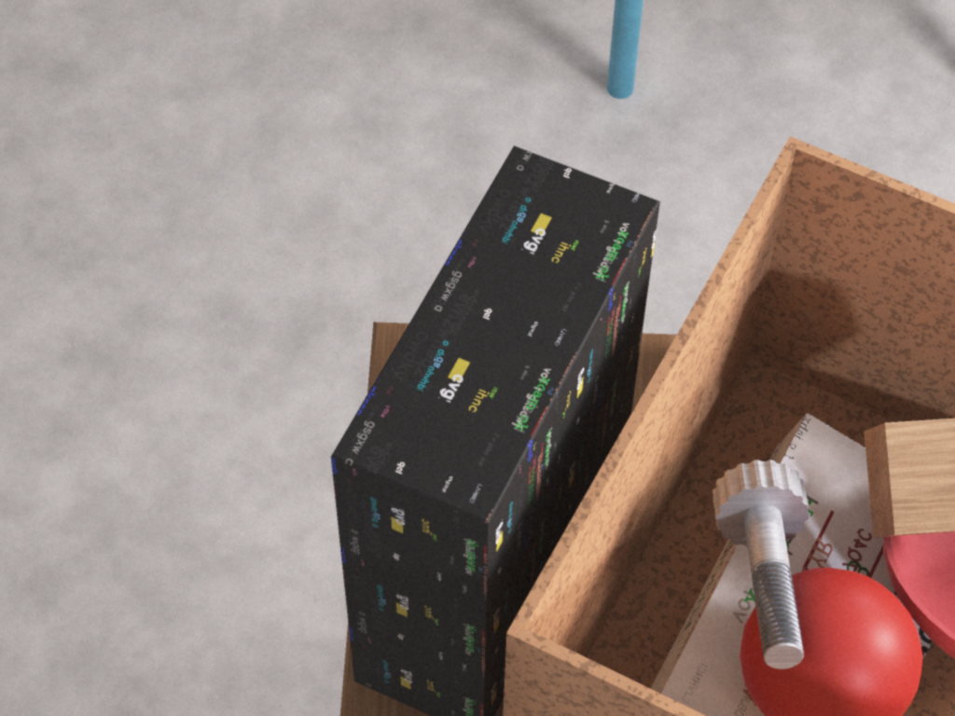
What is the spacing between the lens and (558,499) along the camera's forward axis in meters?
0.876

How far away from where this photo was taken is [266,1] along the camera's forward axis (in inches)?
88.15

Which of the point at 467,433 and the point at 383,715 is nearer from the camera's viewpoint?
the point at 467,433

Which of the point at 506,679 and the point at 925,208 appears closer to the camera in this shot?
the point at 506,679

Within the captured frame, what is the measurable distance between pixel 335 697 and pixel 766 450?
0.891 m

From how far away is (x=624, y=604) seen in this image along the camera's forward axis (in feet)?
3.163

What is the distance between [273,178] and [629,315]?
1.285 m

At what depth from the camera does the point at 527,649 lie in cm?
77.7

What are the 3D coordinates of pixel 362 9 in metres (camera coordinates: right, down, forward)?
(-0.122, -0.368, 2.234)

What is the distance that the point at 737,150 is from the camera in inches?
84.20

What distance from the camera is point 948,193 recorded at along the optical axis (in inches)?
83.16

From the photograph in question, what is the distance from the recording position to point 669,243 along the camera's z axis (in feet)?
6.815

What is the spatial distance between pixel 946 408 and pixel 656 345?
0.475ft

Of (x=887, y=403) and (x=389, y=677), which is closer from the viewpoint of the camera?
(x=389, y=677)

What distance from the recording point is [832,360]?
1.002 m

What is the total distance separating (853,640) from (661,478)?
0.138 m

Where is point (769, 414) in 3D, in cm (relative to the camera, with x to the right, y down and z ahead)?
(14.1, 2.7, 101.8)

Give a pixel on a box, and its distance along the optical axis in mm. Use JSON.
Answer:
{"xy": [490, 430], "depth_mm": 777}
